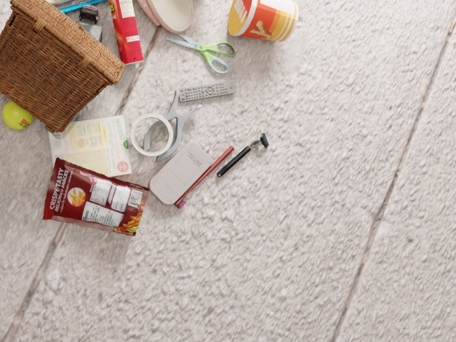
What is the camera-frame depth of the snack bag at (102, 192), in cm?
113.4
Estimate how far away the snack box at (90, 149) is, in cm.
117.0
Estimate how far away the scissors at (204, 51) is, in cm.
124.5
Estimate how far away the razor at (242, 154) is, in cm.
122.5
